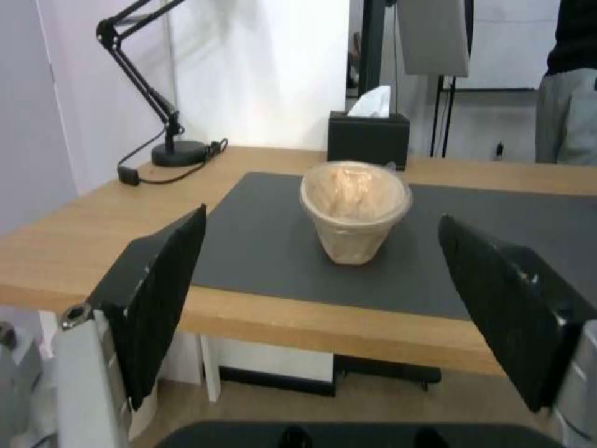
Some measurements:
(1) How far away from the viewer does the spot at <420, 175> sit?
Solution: 716 mm
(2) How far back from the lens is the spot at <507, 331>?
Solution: 91 mm
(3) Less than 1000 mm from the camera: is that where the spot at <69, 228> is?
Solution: yes
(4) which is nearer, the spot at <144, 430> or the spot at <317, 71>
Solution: the spot at <317, 71>
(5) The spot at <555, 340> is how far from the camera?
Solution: 75 mm
